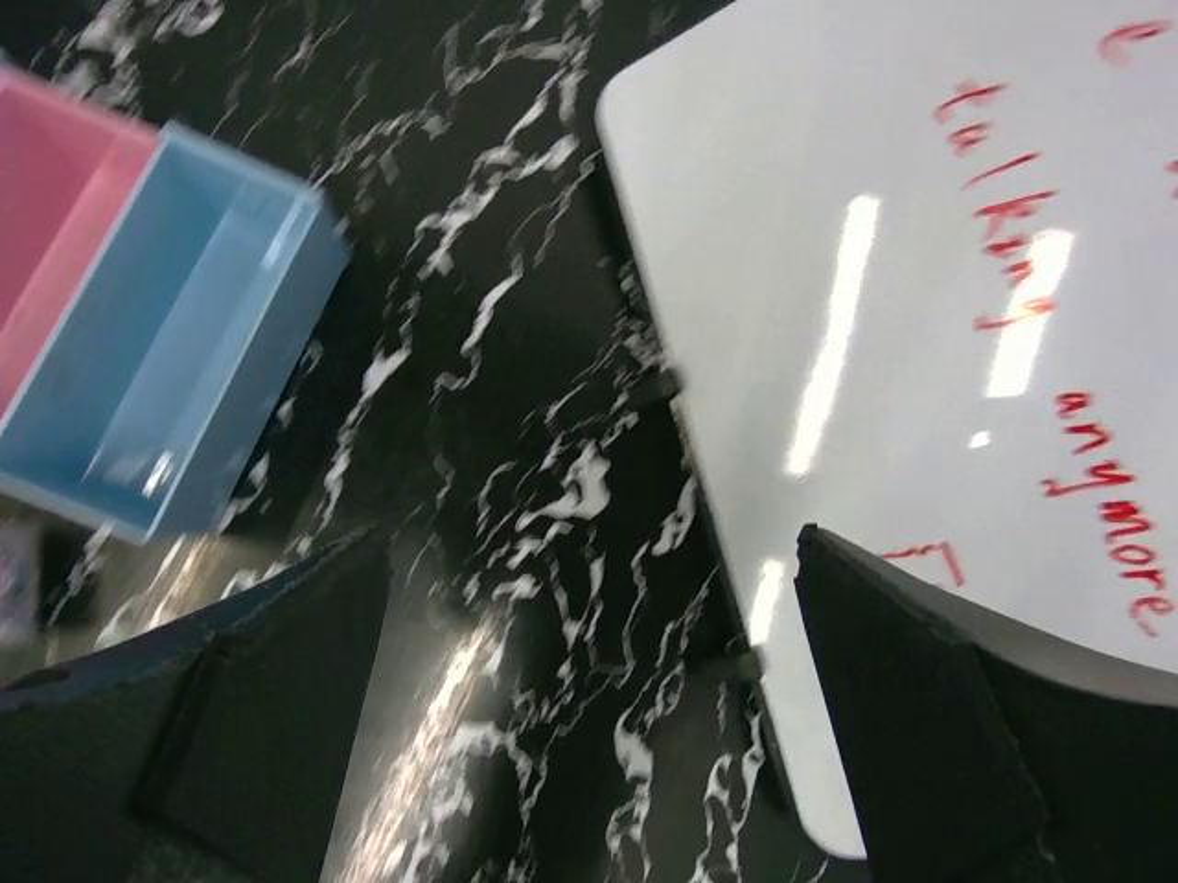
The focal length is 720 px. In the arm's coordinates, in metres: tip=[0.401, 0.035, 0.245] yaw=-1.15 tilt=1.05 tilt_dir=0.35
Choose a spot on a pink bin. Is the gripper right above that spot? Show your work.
Pink bin: pixel (76, 157)
Where the gripper would land: (543, 566)
Offset right in the picture ≈ -0.238 m
Offset up in the picture ≈ 0.206 m
Picture right, in the arm's axes = (cos(yaw), sin(yaw)) = (cos(-1.15), sin(-1.15)) = (0.408, -0.913)
Picture up, in the arm's axes = (-sin(yaw), cos(yaw)) = (0.913, 0.408)
Move = offset right × picture right + offset up × picture up = -0.238 × (0.408, -0.913) + 0.206 × (0.913, 0.408) = (0.091, 0.301) m
Goal = tip + move = (0.401, 0.035) + (0.091, 0.301) = (0.492, 0.336) m
Distance to move = √(0.091² + 0.301²) = 0.314 m
Lined up (within 0.02 m)? 0.314 ≥ 0.02, so no
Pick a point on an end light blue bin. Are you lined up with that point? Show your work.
End light blue bin: pixel (150, 396)
Where the gripper would land: (543, 566)
Offset right in the picture ≈ -0.200 m
Offset up in the picture ≈ 0.086 m
Picture right, in the arm's axes = (cos(yaw), sin(yaw)) = (cos(-1.15), sin(-1.15)) = (0.408, -0.913)
Picture up, in the arm's axes = (-sin(yaw), cos(yaw)) = (0.913, 0.408)
Move = offset right × picture right + offset up × picture up = -0.200 × (0.408, -0.913) + 0.086 × (0.913, 0.408) = (-0.003, 0.218) m
Goal = tip + move = (0.401, 0.035) + (-0.003, 0.218) = (0.398, 0.253) m
Distance to move = √((-0.003)² + 0.218²) = 0.218 m
Lined up (within 0.02 m)? 0.218 ≥ 0.02, so no
